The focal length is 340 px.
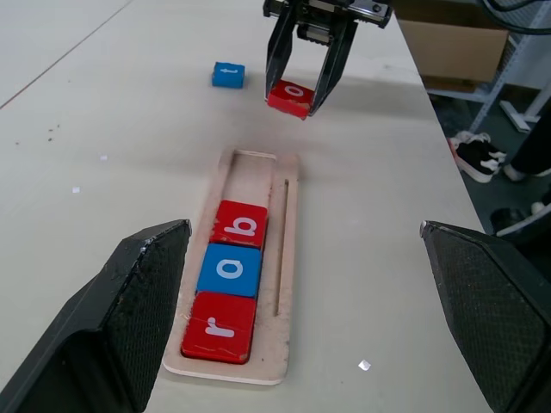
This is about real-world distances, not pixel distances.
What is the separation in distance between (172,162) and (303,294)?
14.3 centimetres

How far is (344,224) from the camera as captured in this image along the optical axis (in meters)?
0.229

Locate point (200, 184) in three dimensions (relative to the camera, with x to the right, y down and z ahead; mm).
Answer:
(-54, -17, 245)

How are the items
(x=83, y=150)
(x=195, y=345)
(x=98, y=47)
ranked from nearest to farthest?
(x=195, y=345) < (x=83, y=150) < (x=98, y=47)

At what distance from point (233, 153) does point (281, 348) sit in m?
0.153

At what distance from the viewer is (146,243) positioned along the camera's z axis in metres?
0.075

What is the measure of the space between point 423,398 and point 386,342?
29mm

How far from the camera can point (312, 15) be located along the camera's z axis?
0.247m

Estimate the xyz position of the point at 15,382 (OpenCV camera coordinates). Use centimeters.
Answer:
(-3.9, 2.6, 5.1)

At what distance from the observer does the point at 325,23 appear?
24.8 centimetres

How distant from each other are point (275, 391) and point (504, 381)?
11.2 centimetres

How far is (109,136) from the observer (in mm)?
274

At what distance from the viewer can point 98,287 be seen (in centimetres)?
6.5

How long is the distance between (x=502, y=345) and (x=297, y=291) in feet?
0.429

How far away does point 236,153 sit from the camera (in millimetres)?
266

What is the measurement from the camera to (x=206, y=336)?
0.526 feet

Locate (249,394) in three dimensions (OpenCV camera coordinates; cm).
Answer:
(-1.2, 8.5, 15.5)

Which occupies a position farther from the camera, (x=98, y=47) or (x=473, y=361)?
(x=98, y=47)

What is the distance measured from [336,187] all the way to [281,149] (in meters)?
0.058

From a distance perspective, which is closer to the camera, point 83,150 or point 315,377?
point 315,377

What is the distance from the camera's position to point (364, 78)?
0.378 metres

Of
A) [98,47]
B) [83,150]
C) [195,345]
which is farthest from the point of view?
[98,47]

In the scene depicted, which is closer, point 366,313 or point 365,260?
point 366,313
